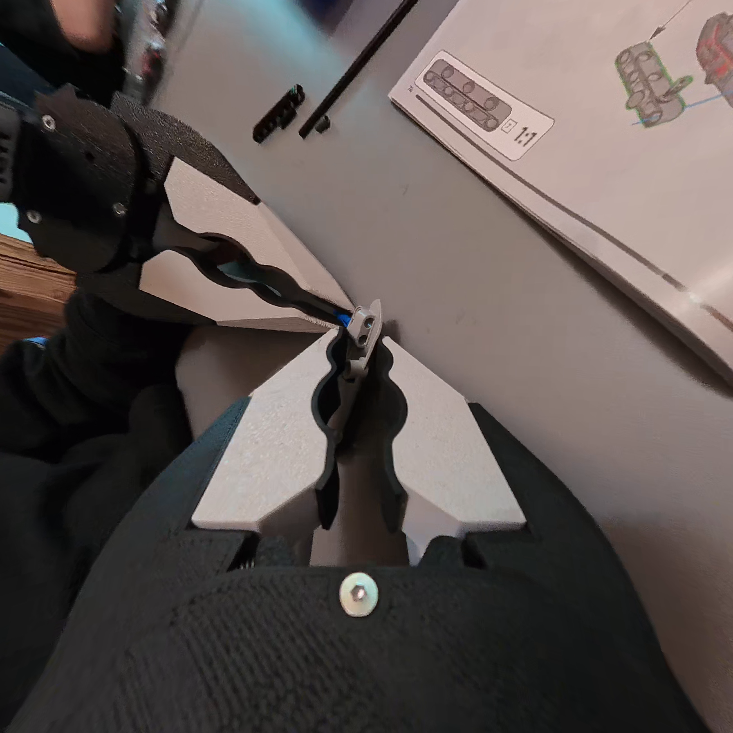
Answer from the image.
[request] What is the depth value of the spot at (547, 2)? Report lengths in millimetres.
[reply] 129 mm.
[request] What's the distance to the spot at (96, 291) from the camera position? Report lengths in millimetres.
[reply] 161 mm.
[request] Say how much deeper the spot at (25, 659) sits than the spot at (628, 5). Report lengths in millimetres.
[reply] 78 mm.
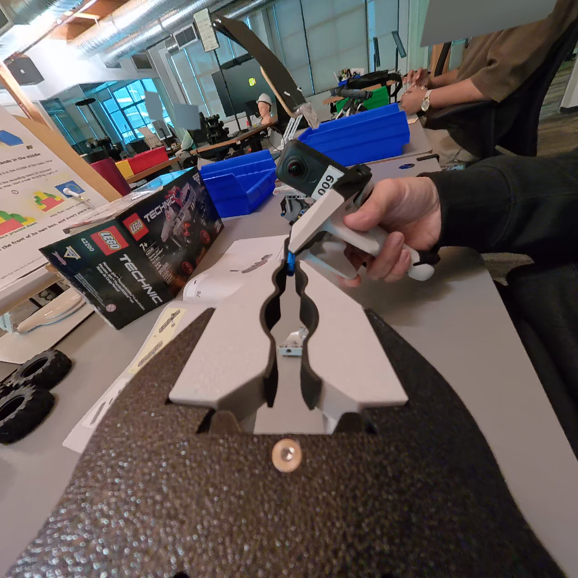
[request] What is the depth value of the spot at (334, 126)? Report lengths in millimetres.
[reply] 814 mm.
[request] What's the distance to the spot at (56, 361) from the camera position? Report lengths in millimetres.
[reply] 307 mm.
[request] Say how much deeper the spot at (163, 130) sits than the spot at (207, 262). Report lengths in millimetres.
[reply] 3735 mm.
